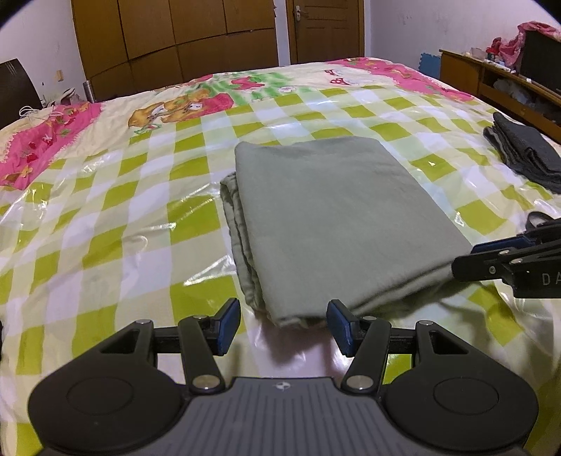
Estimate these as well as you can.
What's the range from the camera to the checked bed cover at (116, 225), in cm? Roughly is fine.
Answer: Around 27 centimeters.
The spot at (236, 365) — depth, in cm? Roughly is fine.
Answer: Estimated at 17 centimeters.
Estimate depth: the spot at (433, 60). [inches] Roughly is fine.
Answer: 60 inches from the camera.
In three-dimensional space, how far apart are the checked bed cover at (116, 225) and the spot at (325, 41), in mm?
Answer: I'd say 3098 millimeters.
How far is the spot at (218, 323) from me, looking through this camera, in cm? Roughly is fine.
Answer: Close to 11 centimeters.
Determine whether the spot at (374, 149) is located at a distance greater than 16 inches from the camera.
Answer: No.
